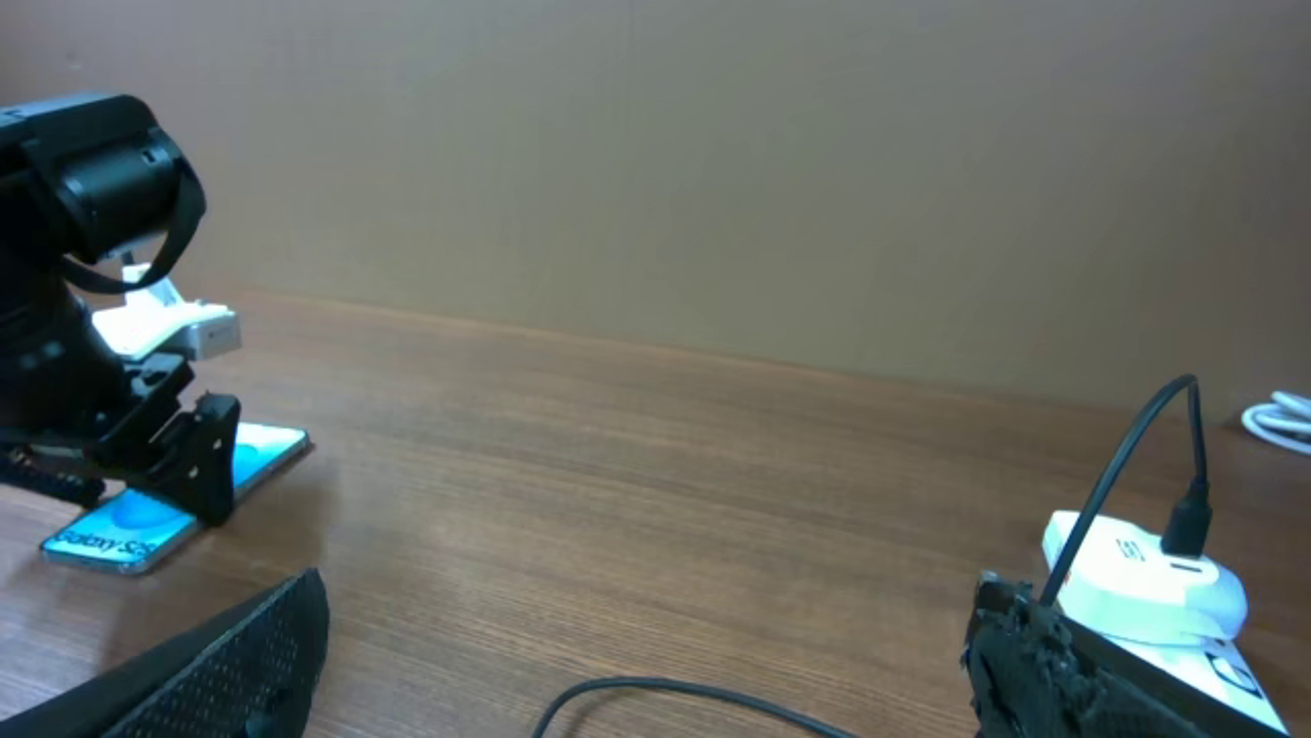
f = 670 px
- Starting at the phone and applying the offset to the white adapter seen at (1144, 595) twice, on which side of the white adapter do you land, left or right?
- right
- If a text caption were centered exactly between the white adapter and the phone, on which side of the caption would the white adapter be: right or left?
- right
